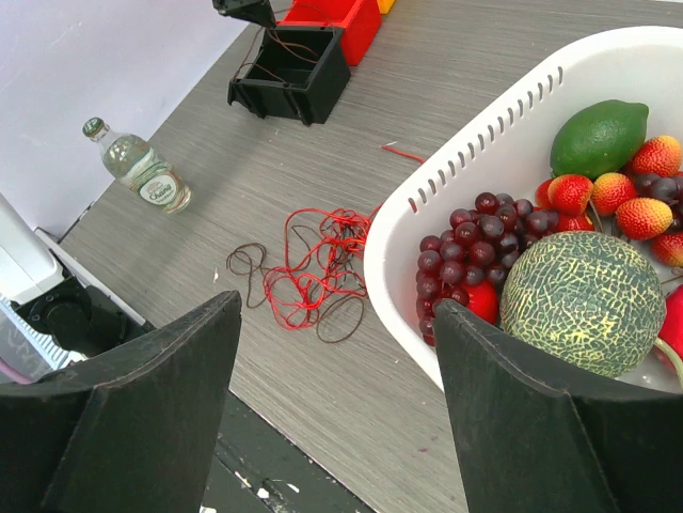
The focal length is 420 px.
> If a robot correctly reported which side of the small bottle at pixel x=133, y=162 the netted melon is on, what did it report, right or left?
Right.
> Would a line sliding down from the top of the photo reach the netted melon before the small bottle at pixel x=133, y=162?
No.
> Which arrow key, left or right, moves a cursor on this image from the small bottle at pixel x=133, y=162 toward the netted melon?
Right.
